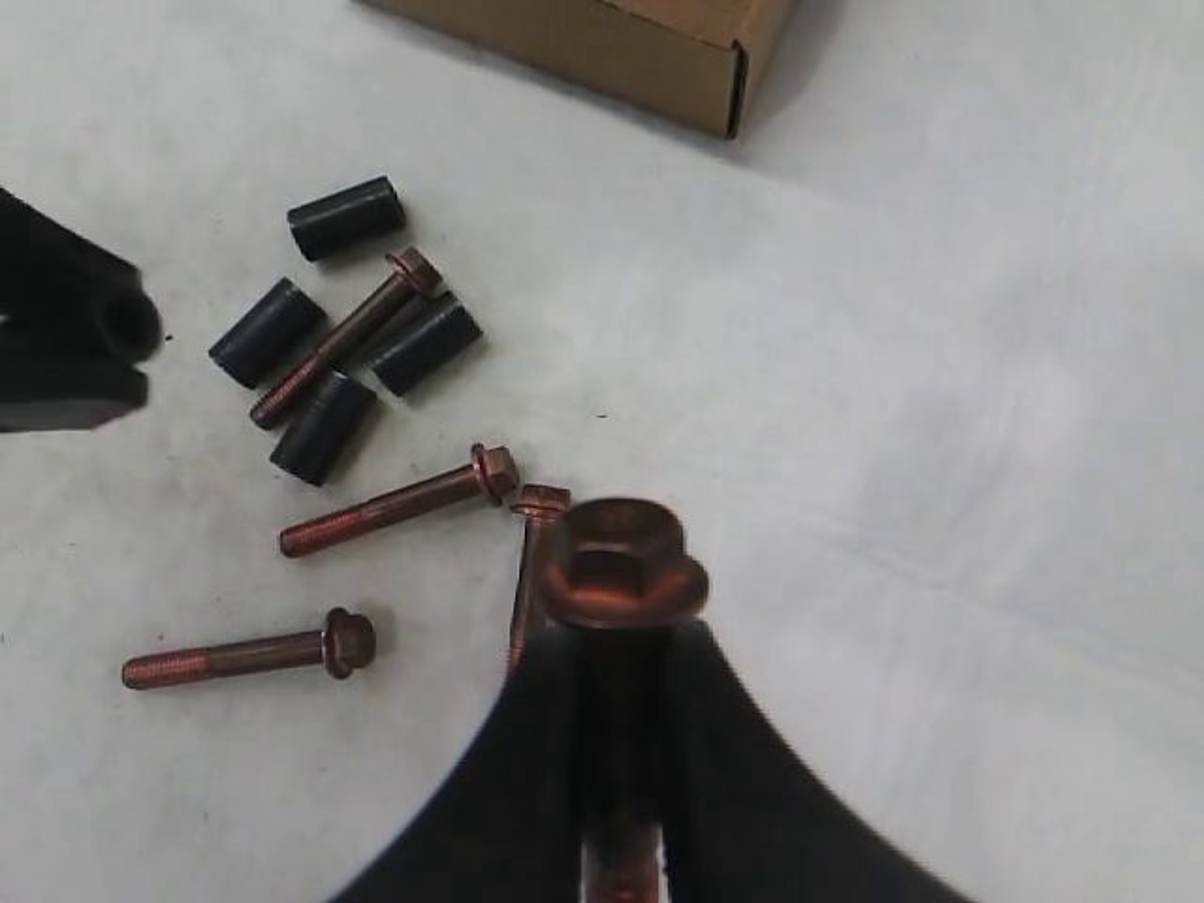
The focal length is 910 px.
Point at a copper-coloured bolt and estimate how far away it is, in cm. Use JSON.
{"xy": [411, 281], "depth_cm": 28.2}
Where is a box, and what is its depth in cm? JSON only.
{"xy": [687, 61], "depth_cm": 27.4}
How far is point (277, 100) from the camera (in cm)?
31.0
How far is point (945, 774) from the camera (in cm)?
25.8
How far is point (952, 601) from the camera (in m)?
0.268
